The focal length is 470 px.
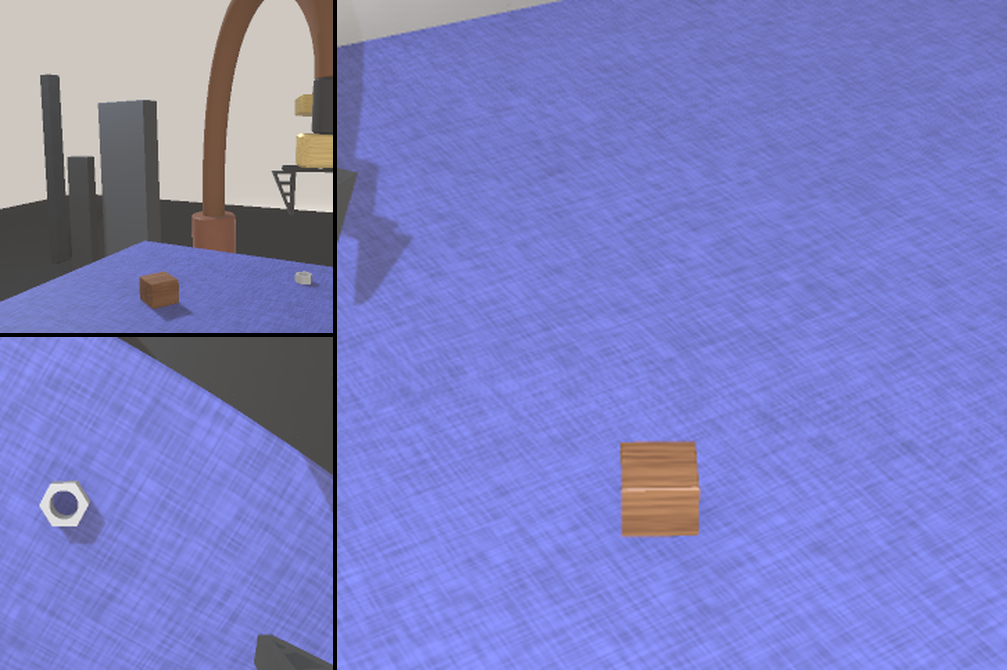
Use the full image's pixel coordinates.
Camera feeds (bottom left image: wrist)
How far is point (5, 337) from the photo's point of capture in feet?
0.648

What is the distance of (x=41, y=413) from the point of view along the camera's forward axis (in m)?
0.205

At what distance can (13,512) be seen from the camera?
0.210m

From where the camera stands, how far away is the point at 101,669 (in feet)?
0.741

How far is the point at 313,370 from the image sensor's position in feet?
3.341

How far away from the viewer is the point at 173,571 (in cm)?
22.1
